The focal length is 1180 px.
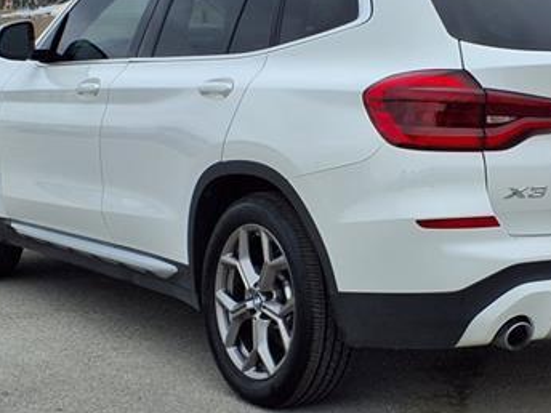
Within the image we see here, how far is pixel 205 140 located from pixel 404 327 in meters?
1.22

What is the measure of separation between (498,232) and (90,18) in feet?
9.35

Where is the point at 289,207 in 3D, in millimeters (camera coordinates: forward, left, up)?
(4288, -50, -3)

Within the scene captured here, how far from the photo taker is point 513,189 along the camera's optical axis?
3779mm

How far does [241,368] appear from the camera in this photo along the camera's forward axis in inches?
182

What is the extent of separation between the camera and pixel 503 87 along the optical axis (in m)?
3.77

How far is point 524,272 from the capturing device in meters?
3.79

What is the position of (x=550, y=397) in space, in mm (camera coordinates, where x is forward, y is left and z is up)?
(4591, -1077, -753)

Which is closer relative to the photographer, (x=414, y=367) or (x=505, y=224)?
(x=505, y=224)

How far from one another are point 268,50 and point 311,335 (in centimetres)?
111

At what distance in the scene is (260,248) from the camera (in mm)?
4538

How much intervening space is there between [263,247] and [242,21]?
0.94m

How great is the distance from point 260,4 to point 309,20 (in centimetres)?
37

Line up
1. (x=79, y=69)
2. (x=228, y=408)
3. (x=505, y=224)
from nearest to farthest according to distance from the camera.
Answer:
1. (x=505, y=224)
2. (x=228, y=408)
3. (x=79, y=69)

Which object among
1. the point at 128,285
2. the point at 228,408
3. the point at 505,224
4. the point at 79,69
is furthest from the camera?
the point at 128,285

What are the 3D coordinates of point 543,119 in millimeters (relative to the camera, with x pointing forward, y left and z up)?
(3805, -875, 285)

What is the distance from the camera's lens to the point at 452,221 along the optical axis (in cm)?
375

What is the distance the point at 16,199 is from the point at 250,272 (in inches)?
86.4

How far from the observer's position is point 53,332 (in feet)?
19.3

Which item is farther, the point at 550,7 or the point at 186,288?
the point at 186,288

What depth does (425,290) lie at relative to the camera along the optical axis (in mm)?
3823

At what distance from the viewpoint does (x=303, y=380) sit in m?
4.31

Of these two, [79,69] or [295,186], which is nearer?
[295,186]
